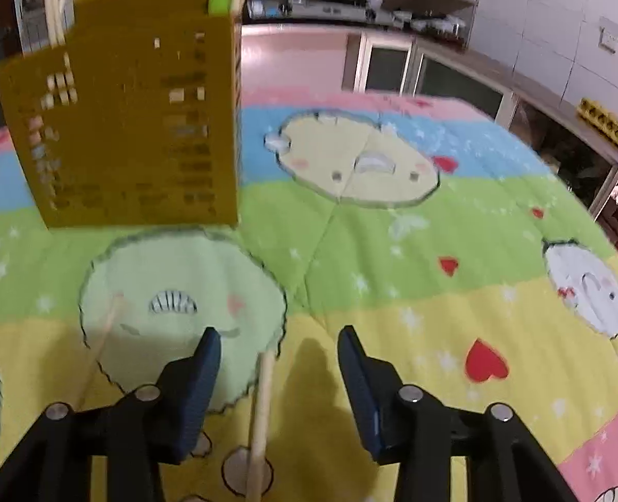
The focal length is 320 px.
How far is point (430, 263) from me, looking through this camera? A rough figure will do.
The estimated depth of point (430, 263) from the camera is 7 inches.
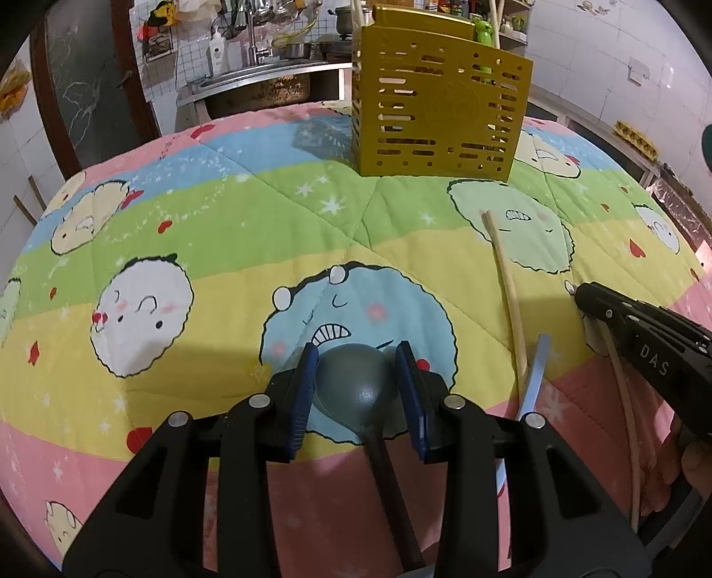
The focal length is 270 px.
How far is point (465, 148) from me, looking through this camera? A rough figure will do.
The estimated depth of point (465, 148) from the camera is 8 inches.
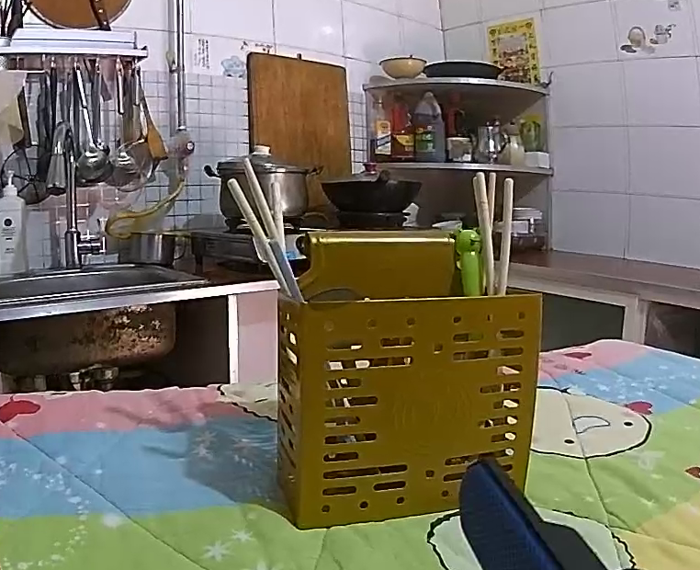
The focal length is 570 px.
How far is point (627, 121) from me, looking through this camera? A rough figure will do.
The estimated depth of point (627, 121) from the camera is 74 inches.
